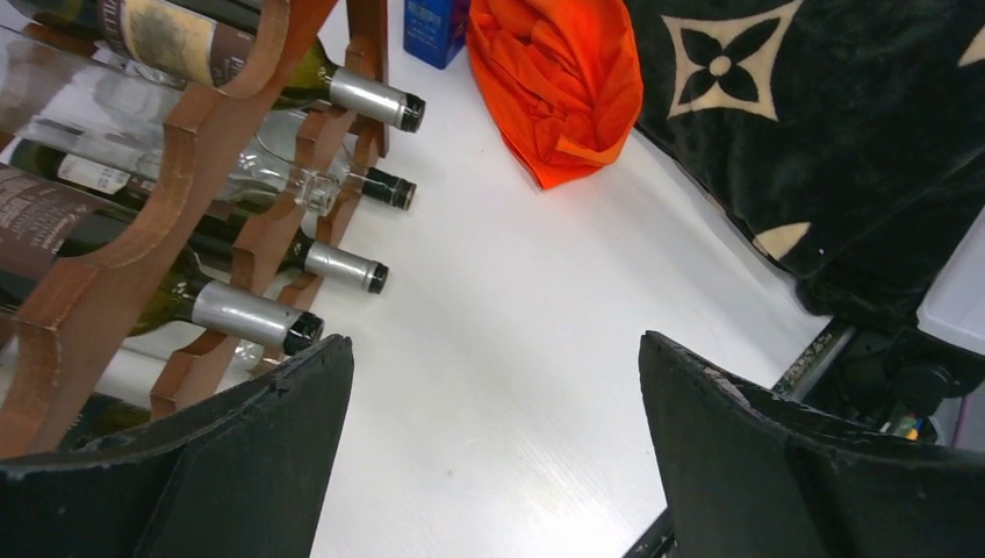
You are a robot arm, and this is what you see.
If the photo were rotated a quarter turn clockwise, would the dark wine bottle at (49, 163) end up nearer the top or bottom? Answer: top
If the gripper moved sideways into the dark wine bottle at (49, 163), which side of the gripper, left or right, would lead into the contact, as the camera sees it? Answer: left
